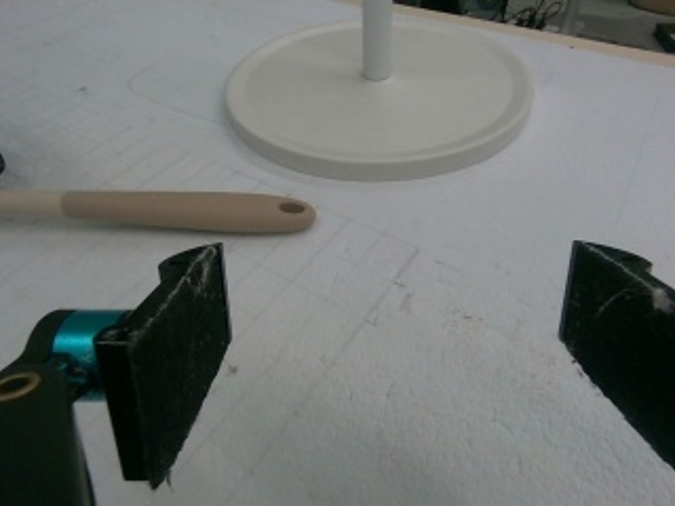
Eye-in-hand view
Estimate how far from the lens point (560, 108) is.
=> Roughly 29.5 cm.
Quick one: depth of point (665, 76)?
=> It's roughly 31.8 cm from the lens.
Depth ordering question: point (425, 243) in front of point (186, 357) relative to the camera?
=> No.
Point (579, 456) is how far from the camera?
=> Its depth is about 14.7 cm.
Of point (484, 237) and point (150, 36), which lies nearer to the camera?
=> Looks like point (484, 237).
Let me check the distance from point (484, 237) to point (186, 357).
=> It's about 17.0 cm.
